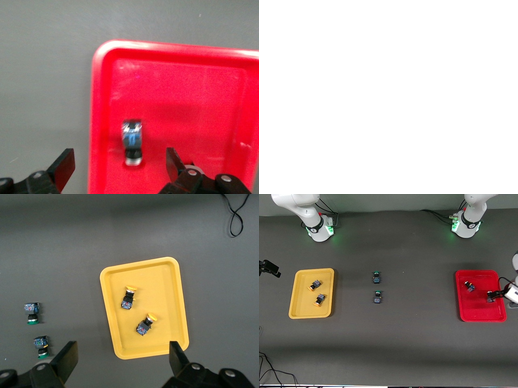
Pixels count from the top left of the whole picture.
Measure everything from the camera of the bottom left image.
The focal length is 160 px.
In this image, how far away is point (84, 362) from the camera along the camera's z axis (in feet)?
1.985

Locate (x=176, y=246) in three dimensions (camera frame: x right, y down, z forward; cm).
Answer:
(15.6, -14.9, 52.4)

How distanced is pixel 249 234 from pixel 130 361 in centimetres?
60.1

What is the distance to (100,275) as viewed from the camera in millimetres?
554

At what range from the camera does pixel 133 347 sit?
0.580 meters

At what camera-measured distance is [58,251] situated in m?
0.554

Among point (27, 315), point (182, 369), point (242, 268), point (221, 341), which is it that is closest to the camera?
point (182, 369)

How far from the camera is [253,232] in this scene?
1.647 ft

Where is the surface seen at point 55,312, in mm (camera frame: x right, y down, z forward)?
(-282, 81, 586)

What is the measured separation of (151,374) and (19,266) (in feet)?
2.096

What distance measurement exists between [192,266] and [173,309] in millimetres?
160

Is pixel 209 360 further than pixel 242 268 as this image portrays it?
Yes

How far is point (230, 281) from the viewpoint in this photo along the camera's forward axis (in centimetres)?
52.7

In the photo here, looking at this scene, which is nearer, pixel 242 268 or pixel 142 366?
pixel 242 268

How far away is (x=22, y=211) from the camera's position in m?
0.543

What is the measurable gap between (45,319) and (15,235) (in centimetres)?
32.2

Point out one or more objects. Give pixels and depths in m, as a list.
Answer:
- yellow tray (170, 286): 0.541 m

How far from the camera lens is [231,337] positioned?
21.76 inches
